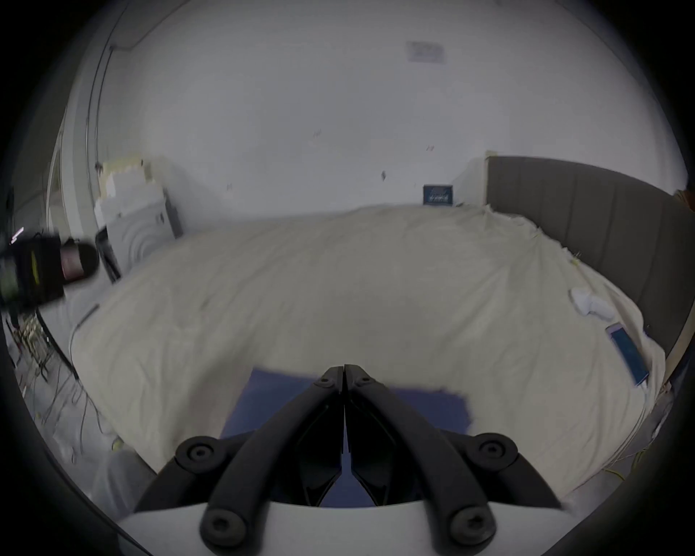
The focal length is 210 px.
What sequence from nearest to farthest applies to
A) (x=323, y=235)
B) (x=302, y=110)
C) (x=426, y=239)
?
(x=426, y=239) → (x=323, y=235) → (x=302, y=110)

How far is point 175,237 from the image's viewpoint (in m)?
1.006

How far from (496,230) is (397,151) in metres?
0.676

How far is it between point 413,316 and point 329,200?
0.974 meters

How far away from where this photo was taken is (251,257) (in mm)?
551

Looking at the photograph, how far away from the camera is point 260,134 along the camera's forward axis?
93.1 centimetres

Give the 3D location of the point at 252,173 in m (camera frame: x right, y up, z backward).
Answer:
(-0.577, 0.633, -1.057)

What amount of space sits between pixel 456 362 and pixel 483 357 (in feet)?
0.133

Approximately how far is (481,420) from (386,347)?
6.02 inches

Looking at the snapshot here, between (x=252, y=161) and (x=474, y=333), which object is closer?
(x=474, y=333)

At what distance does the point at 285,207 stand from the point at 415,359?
115.1 centimetres

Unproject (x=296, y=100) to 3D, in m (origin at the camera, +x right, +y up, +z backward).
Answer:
(-0.281, 0.974, -0.822)

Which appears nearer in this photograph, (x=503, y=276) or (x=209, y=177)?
(x=503, y=276)

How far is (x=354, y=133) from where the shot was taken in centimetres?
91.1

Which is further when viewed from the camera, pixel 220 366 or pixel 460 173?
pixel 460 173

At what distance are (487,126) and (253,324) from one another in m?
1.397

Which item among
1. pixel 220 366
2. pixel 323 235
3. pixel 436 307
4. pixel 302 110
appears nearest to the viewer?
pixel 220 366

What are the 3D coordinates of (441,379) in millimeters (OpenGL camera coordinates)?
(111, -119, -207)

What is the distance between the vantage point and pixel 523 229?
0.524 metres

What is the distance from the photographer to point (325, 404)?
0.236 feet

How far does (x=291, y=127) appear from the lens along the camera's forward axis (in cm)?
90.9

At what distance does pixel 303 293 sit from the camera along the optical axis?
38.2 centimetres

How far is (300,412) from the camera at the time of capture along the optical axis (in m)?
0.062
